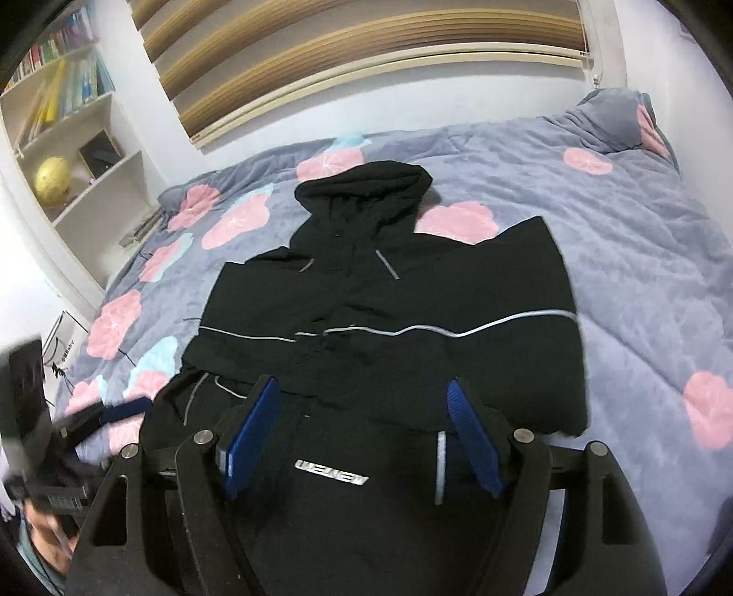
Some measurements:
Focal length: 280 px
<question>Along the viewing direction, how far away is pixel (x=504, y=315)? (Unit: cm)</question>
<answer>approximately 22.4 centimetres</answer>
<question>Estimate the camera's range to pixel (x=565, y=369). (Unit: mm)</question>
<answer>approximately 175 millimetres</answer>
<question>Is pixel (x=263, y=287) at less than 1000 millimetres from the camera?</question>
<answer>yes</answer>
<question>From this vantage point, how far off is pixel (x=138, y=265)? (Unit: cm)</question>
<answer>approximately 78.0 centimetres</answer>
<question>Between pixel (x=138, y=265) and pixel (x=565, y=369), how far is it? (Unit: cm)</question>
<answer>approximately 118.3 centimetres</answer>
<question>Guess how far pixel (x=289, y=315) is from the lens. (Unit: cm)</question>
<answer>approximately 41.0 centimetres</answer>
